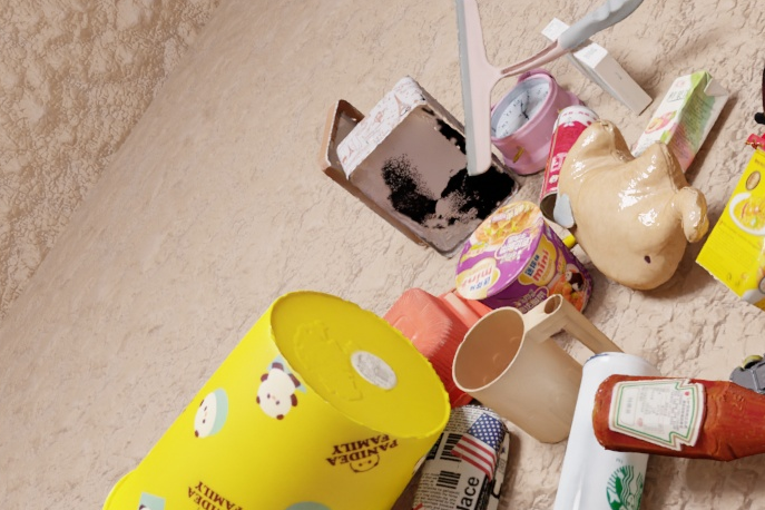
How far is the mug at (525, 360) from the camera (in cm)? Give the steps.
Edges: (456, 350), (571, 424)
Actual size ≈ 12.0 cm
Size in the image = √((571 - 456)² + (424 - 350)²) = 137 px
Focal length ≈ 1020 px
Depth = focal length · actual size / size in the image = 1020 · 12.0 / 137 = 89.3 cm
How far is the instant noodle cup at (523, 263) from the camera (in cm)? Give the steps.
Edges: (454, 279), (592, 279)
Actual size ≈ 13.4 cm
Size in the image = 592 - 454 = 138 px
Depth = focal length · actual size / size in the image = 1020 · 13.4 / 138 = 99.0 cm
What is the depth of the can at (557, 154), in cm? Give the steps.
Edges: (579, 105), (553, 222)
Actual size ≈ 12.9 cm
Size in the image = √((579 - 553)² + (222 - 105)²) = 120 px
Depth = focal length · actual size / size in the image = 1020 · 12.9 / 120 = 109.7 cm
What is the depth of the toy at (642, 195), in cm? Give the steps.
Edges: (579, 136), (677, 269)
Actual size ≈ 14.7 cm
Size in the image = √((677 - 579)² + (269 - 136)²) = 165 px
Depth = focal length · actual size / size in the image = 1020 · 14.7 / 165 = 90.9 cm
